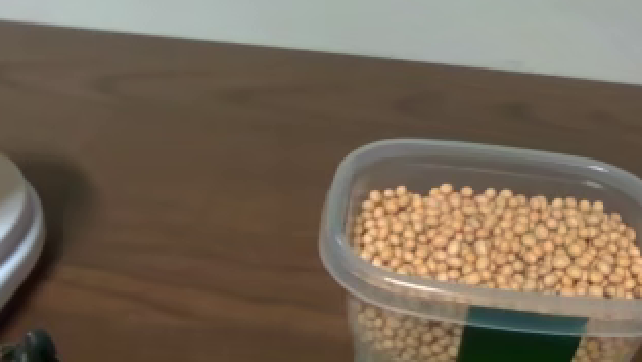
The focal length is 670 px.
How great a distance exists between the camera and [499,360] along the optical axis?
0.273m

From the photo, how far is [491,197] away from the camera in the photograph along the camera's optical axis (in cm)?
33.1

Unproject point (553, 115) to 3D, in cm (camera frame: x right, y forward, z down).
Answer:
(19.6, 54.2, -5.5)

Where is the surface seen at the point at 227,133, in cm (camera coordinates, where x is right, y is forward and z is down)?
(-6.6, 48.7, -3.4)

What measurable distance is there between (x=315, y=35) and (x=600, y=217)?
36.5 centimetres

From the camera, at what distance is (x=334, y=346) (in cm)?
32.1

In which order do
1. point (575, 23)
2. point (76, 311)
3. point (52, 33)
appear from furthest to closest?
point (52, 33) > point (575, 23) > point (76, 311)

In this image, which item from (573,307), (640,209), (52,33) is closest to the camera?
(573,307)

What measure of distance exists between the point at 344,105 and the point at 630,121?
247mm

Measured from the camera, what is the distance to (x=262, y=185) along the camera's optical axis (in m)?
0.434

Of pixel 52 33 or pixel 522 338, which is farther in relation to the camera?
pixel 52 33

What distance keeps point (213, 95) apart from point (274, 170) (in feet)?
0.403

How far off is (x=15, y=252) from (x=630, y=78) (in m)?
0.537

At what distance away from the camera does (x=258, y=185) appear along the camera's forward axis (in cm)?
43.4

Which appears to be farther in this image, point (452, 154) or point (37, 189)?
point (37, 189)

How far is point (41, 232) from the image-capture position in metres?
0.360

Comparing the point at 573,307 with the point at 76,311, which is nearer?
the point at 573,307

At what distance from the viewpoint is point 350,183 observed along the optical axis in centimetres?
31.3

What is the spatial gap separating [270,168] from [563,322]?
0.811ft

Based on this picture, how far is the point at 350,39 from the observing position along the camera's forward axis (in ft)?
2.015

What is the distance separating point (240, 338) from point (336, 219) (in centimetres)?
8.4

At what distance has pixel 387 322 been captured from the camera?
0.273 m

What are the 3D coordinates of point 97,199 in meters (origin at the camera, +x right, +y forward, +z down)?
(-0.135, 0.419, 0.011)
